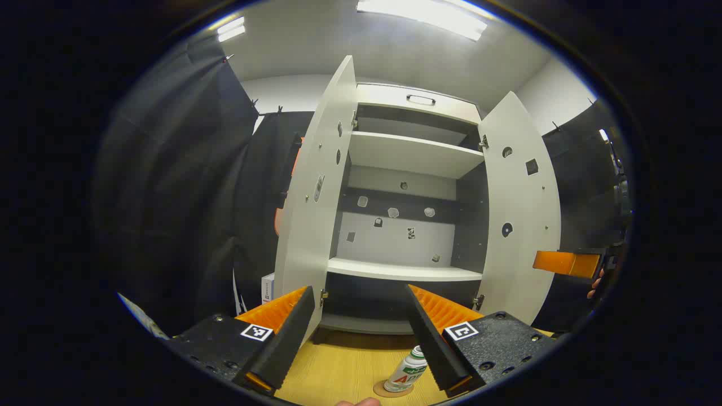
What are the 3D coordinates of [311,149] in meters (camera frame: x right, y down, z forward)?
(-0.068, -0.091, 0.239)

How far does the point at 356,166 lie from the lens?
765mm

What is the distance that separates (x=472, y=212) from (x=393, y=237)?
33.5 cm

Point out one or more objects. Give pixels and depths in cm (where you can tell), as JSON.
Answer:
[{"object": "thin round brown coaster", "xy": [379, 390]}, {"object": "small white box", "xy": [267, 287], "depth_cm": 38.5}, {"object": "light wooden desk", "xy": [344, 366]}]

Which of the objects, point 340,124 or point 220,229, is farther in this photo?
point 220,229

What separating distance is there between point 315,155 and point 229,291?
0.98 meters

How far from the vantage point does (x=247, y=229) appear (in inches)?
34.44

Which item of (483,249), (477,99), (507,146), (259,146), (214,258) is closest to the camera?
(507,146)

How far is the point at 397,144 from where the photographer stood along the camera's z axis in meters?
0.54

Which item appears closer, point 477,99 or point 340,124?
point 340,124

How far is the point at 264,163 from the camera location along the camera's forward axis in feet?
3.28

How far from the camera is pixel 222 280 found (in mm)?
646

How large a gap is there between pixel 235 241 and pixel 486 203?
1162 millimetres

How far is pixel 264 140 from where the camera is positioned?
102.3cm

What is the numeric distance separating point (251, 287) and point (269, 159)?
89.1 cm

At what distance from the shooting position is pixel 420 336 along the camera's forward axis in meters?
0.08

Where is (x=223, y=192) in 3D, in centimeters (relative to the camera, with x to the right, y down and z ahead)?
(-70.7, -8.1, 73.9)

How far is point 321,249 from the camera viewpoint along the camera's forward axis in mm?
345
